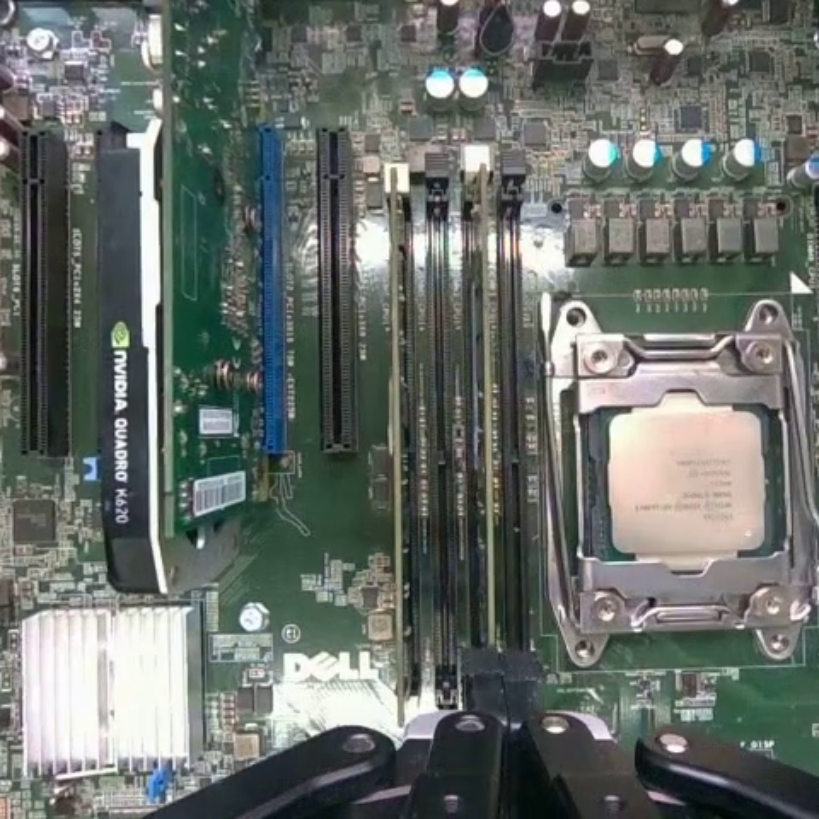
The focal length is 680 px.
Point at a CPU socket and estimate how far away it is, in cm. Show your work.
Position in the image: (683, 524)
Endpoints: (545, 481), (813, 474)
Span in pixels = √((813 - 545)² + (481 - 474)²) = 268 px
True span ≈ 7.6 cm
Distance from the camera = focal length · true span / span in pixels = 680 · 7.6 / 268 = 19.3 cm
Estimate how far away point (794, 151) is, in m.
0.194
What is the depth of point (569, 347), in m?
0.192
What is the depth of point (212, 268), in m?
0.142
